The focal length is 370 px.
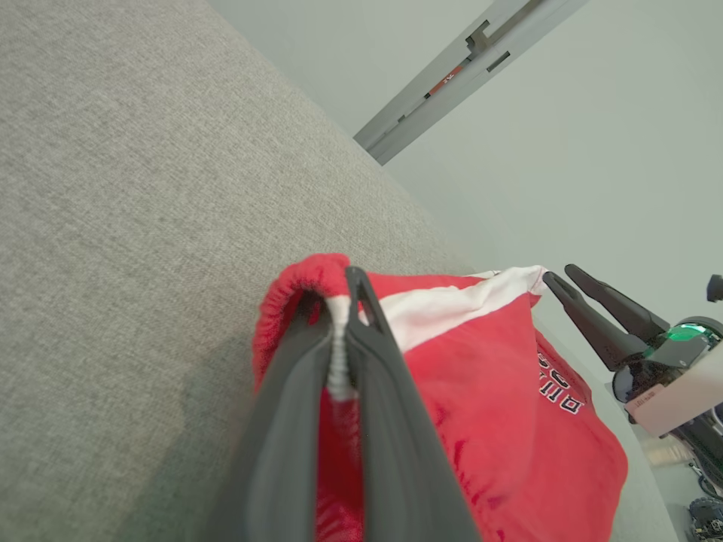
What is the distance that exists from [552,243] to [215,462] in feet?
2.60

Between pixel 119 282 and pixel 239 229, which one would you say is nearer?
pixel 119 282

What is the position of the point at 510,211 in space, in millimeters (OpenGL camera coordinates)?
(282, 114, -714)

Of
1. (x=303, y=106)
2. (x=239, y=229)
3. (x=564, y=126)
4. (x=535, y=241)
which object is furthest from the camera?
(x=535, y=241)

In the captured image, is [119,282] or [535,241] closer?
[119,282]

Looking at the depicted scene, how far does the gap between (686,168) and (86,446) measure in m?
0.86

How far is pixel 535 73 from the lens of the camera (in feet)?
1.78

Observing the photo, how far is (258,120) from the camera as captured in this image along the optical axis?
0.21 meters

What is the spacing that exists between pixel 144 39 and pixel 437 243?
0.25 m

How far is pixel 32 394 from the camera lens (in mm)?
84

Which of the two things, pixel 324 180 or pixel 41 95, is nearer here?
pixel 41 95

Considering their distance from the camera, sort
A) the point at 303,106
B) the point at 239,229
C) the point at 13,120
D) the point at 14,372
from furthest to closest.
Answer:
the point at 303,106 > the point at 239,229 > the point at 13,120 > the point at 14,372

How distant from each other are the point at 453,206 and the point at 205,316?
0.65 metres

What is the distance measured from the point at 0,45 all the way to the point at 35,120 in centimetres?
3.6

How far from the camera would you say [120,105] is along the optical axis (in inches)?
5.51

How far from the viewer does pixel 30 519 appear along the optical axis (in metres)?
0.07

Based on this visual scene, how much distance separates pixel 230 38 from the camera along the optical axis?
0.24 meters

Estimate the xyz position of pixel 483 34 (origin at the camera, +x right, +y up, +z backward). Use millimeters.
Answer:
(171, 330, -508)

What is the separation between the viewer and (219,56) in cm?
21.5

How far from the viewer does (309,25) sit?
50.2cm

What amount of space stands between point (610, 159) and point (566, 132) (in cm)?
10.0

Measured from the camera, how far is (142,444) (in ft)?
0.32

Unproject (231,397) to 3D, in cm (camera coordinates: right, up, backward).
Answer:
(-4.4, -4.3, -12.1)
